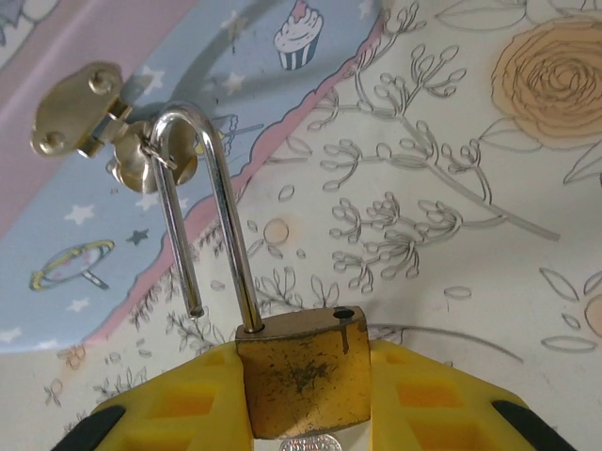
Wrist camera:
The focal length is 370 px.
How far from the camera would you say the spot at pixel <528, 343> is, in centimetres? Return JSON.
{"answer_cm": 9.2}
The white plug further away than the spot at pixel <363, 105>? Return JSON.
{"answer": null}
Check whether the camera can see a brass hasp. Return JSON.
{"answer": true}
